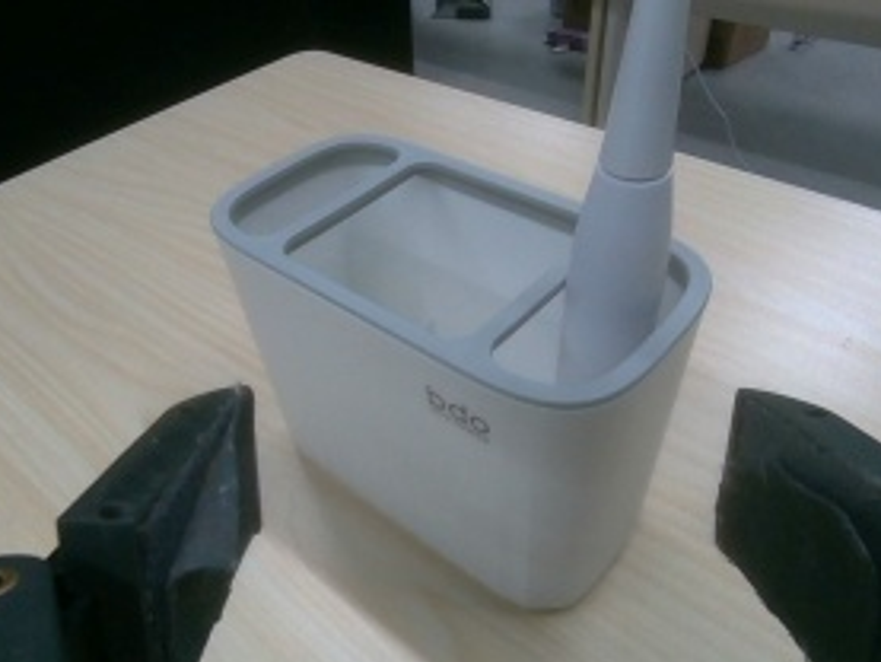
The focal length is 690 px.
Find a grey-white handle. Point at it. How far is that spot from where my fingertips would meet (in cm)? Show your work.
Where the fingertips would meet: pixel (479, 422), depth ≈ 11.2 cm
Grey-white handle: pixel (624, 192), depth ≈ 15.0 cm
Forward = object depth − fingertip depth = 15.0 − 11.2 = 3.8 cm
Right of the fingertips ≈ 3.5 cm
Down from the fingertips ≈ -4.7 cm
Distance = √(forward² + right² + down²) = √(3.8² + 3.5² + (-4.7)²) = 7.0 cm
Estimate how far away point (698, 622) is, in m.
0.234
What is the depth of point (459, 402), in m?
0.174
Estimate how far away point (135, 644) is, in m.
0.067
